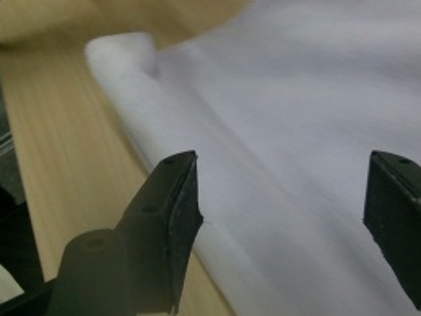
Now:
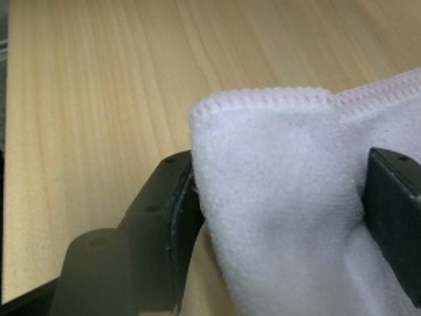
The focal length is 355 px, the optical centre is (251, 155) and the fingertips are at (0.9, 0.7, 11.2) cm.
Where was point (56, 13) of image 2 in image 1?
[32, 82]
